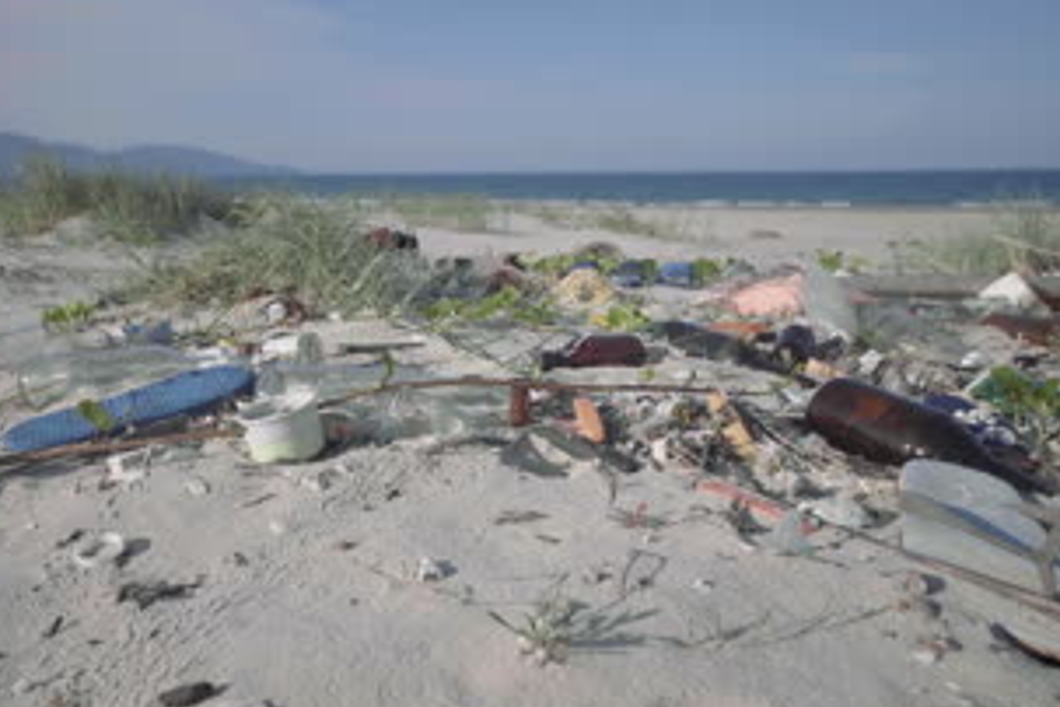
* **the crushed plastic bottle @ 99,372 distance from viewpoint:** 136.5 cm.
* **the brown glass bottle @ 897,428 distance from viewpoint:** 101.8 cm.
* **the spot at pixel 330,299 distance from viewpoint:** 167.5 cm.
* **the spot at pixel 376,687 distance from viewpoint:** 68.1 cm.
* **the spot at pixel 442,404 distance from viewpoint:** 112.8 cm.
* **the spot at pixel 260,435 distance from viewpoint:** 99.3 cm.
